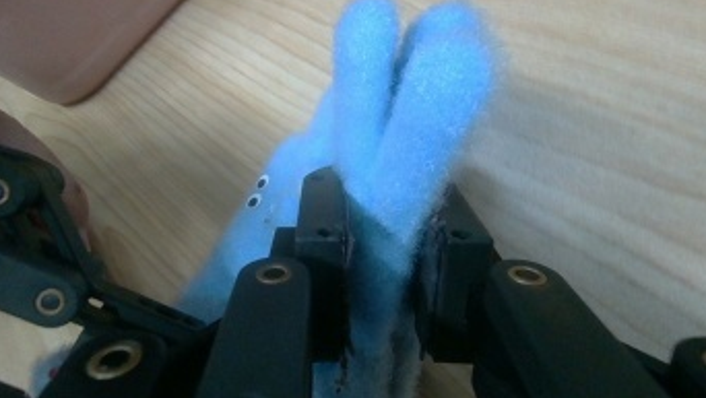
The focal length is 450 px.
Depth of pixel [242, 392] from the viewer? 1.8 in.
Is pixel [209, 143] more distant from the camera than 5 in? Yes.
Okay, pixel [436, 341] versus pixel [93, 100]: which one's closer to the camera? Pixel [436, 341].
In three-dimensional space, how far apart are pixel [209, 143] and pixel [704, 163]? 6.5 in.
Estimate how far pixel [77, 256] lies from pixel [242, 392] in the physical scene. 2.3 in.
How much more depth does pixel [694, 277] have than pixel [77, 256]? 1.0 in.
